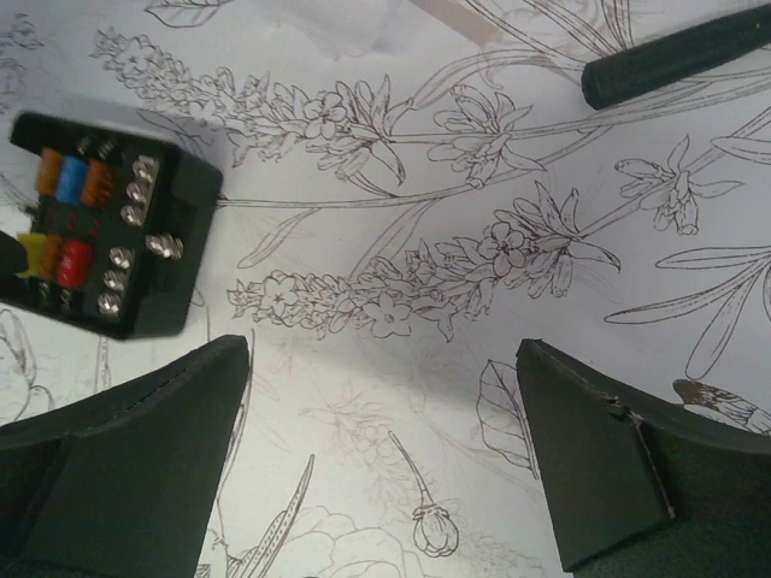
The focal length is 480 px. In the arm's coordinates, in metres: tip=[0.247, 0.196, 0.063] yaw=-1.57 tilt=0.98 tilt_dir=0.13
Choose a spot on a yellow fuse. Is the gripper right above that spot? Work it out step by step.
Yellow fuse: pixel (33, 241)
Spot straight below the gripper: (400, 345)
Error right in the image ≈ -0.155 m
Error up in the image ≈ 0.045 m
Image right, in the arm's axes = (cos(yaw), sin(yaw)) = (cos(-1.57), sin(-1.57)) = (0.001, -1.000)
Image up, in the arm's axes = (-sin(yaw), cos(yaw)) = (1.000, 0.001)
Move = error right × image right + error up × image up = -0.155 × (0.001, -1.000) + 0.045 × (1.000, 0.001) = (0.045, 0.155) m
New position = tip + move = (0.247, 0.196) + (0.045, 0.155) = (0.292, 0.351) m
Length of the move = √(0.045² + 0.155²) = 0.161 m
Lined up (within 0.02 m)? 0.161 ≥ 0.02, so no
